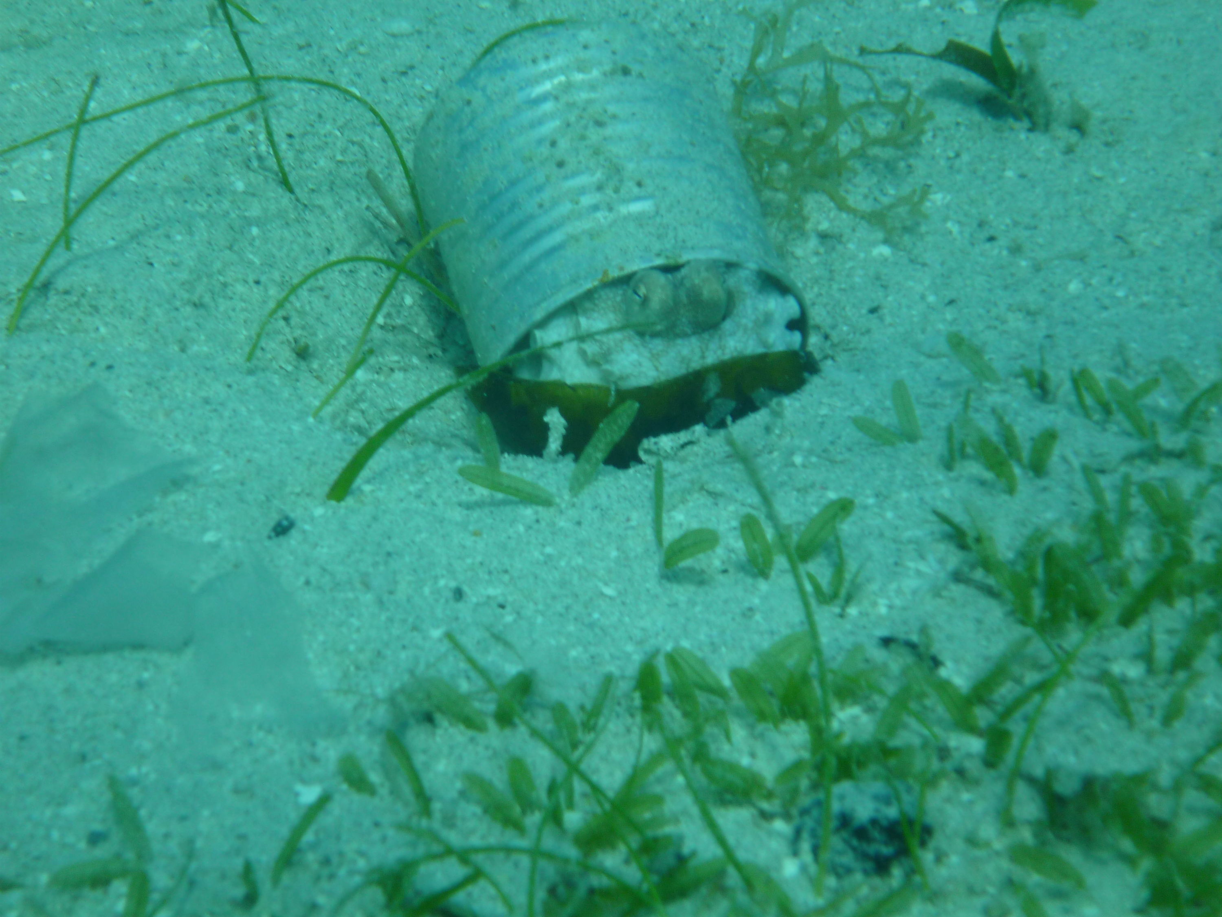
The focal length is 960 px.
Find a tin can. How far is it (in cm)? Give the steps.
Location: (599, 213)
Edges: (474, 66), (735, 360)
Span in the image = sqrt((735 - 474)^2 + (360 - 66)^2) = 393 px
Physical span ≈ 10.4 cm
Depth = focal length * physical span / span in the image = 960 * 10.4 / 393 = 25.4 cm
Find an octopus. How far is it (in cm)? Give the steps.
Location: (677, 300)
Edges: (623, 308), (728, 292)
Span in the image = sqrt((728 - 623)^2 + (308 - 292)^2) = 106 px
Physical span ≈ 2.7 cm
Depth = focal length * physical span / span in the image = 960 * 2.7 / 106 = 24.5 cm
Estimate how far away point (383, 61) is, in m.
0.357
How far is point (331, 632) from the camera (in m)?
0.196
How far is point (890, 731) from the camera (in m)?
0.178
